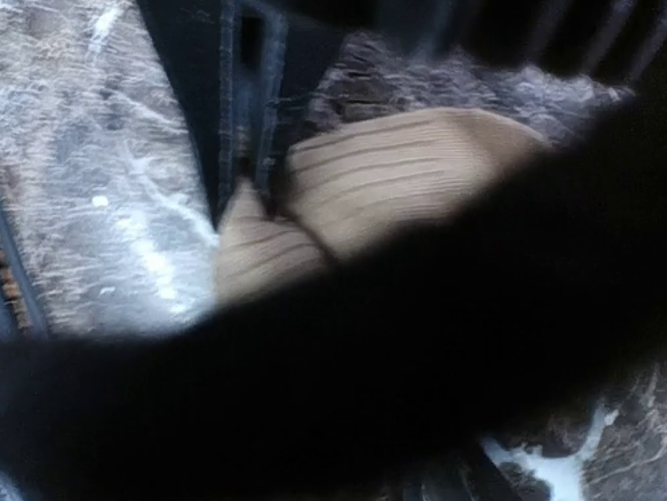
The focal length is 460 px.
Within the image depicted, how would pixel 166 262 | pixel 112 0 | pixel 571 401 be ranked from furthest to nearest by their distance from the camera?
pixel 112 0
pixel 166 262
pixel 571 401

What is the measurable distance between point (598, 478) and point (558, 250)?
0.075m

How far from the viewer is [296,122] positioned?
0.105m

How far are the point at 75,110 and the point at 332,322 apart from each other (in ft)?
0.454

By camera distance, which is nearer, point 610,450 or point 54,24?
point 610,450

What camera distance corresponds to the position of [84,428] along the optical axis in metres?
0.137

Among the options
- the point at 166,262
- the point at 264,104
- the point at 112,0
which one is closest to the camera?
the point at 264,104

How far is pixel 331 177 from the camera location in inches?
5.38

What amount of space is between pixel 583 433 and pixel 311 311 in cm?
9.4

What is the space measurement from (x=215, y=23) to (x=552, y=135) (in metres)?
0.115

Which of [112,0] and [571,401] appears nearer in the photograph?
[571,401]

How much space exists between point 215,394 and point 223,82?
0.305 feet

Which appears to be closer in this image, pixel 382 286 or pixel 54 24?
pixel 382 286

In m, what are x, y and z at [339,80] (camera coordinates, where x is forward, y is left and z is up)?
(0.153, -0.003, 0.059)

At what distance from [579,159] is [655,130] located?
0.125ft

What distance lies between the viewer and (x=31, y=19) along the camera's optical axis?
0.184 metres

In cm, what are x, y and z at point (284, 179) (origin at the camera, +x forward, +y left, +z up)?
(13.8, 1.5, 2.2)

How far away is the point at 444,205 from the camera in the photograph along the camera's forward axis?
0.136m

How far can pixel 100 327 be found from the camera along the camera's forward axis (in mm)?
144

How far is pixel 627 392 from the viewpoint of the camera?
12.2cm

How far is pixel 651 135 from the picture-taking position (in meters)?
0.136

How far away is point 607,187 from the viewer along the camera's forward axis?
0.135 metres

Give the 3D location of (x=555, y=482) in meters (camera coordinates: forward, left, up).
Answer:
(0.119, -0.070, -0.072)
